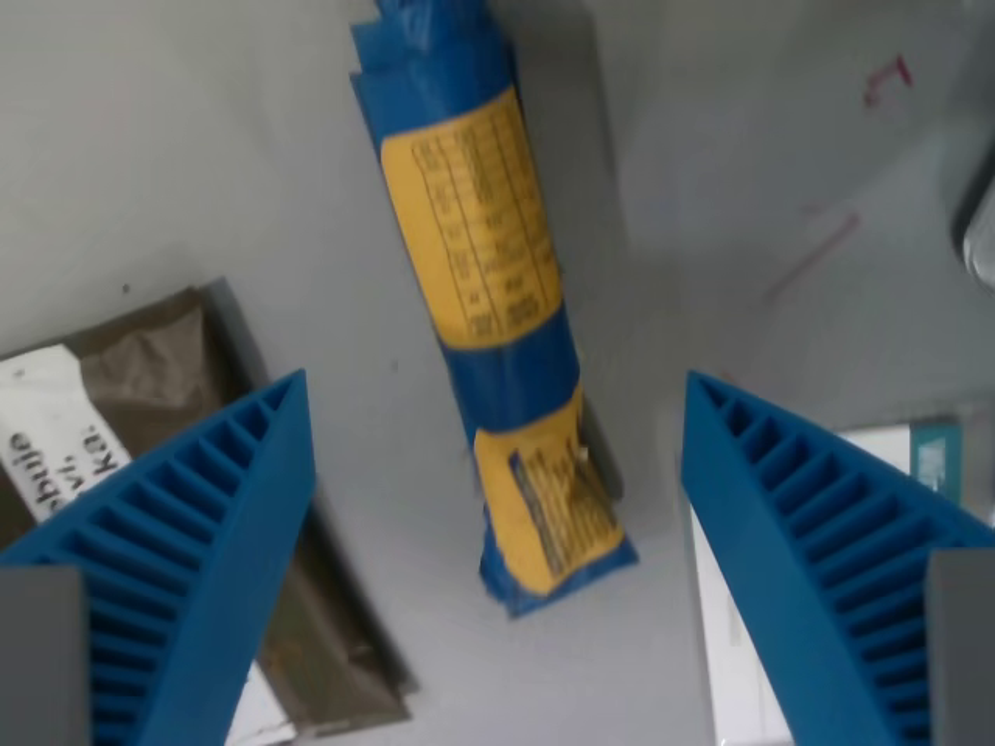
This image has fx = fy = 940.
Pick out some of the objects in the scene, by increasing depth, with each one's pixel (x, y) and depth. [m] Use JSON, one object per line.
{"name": "blue and yellow tube", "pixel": [434, 87], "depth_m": 0.188}
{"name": "brown packet", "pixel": [154, 372], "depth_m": 0.242}

